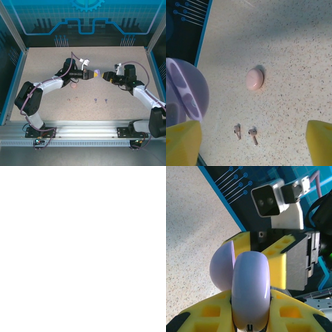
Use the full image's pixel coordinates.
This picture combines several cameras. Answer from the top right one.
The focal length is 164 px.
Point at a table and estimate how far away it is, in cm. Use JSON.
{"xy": [317, 28], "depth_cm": 27.5}
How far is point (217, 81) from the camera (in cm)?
53.3
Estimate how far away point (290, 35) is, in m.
0.320
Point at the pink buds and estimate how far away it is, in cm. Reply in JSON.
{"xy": [253, 134], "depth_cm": 33.3}
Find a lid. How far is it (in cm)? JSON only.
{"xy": [189, 91], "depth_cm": 10.6}
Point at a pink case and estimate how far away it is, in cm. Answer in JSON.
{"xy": [255, 79], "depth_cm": 34.9}
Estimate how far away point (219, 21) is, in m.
0.632
